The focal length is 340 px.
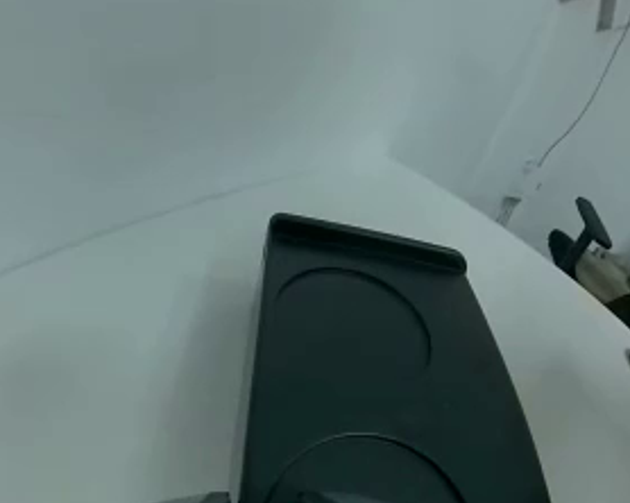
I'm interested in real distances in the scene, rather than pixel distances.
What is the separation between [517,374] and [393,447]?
0.781 ft

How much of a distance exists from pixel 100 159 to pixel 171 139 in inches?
2.55

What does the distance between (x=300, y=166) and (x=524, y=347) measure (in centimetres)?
33.6

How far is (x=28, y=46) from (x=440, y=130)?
76.3 cm

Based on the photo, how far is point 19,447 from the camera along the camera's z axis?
4.66 inches

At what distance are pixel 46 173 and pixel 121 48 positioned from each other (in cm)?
10.4

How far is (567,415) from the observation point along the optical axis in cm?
27.0

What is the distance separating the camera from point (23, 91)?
0.558ft

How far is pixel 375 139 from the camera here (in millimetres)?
566

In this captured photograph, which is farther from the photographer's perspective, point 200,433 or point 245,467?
point 200,433

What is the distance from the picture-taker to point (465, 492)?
0.109m

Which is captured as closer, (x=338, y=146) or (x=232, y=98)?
(x=232, y=98)

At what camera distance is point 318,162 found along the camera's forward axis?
18.88 inches

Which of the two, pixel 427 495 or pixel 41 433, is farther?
pixel 41 433

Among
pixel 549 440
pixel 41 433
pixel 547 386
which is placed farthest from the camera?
pixel 547 386

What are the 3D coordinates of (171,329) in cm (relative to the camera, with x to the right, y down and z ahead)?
(-9.5, 5.0, 20.8)

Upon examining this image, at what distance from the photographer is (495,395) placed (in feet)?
0.460

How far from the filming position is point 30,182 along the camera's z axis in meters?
0.200

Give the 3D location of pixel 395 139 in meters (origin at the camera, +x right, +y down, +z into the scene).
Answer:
(0.144, -0.201, 0.625)

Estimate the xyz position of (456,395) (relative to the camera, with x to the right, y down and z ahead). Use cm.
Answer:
(6.3, 5.8, 13.5)

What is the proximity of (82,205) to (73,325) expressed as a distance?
0.107m

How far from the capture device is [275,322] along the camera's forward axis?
0.140 m

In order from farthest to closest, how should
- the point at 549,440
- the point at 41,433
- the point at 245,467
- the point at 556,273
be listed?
1. the point at 556,273
2. the point at 549,440
3. the point at 41,433
4. the point at 245,467
